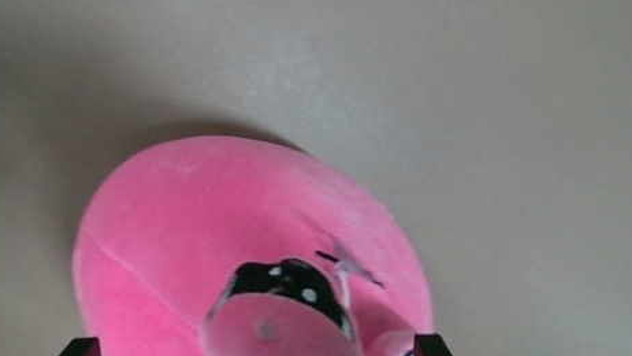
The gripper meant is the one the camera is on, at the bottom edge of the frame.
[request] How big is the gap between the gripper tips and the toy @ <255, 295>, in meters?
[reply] roughly 0.015m
